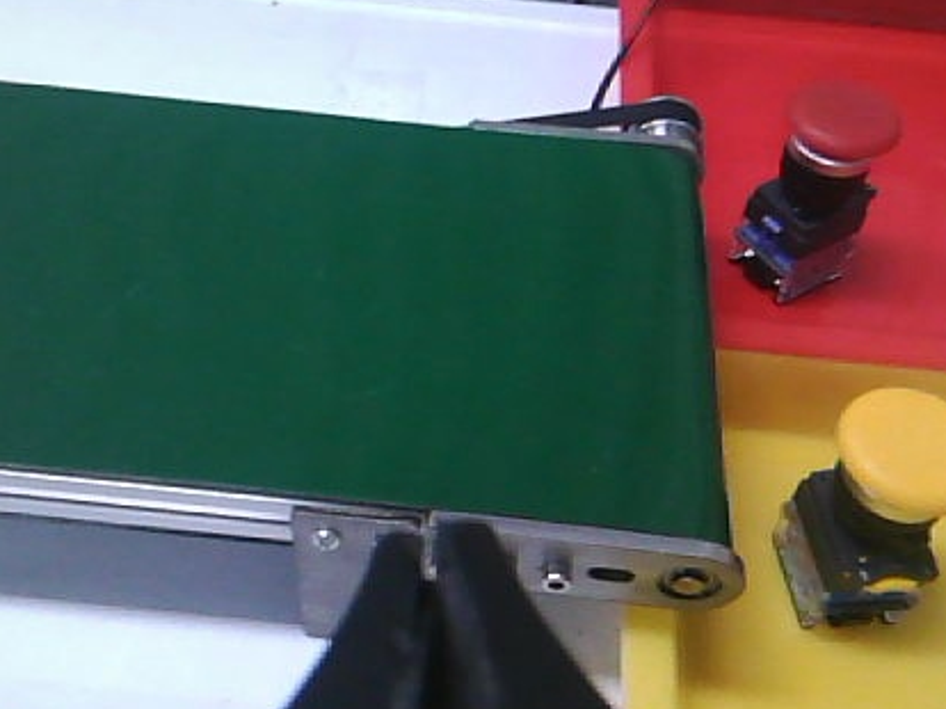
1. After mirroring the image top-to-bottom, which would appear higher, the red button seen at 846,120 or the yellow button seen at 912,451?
the yellow button
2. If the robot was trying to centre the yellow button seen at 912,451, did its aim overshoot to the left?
yes
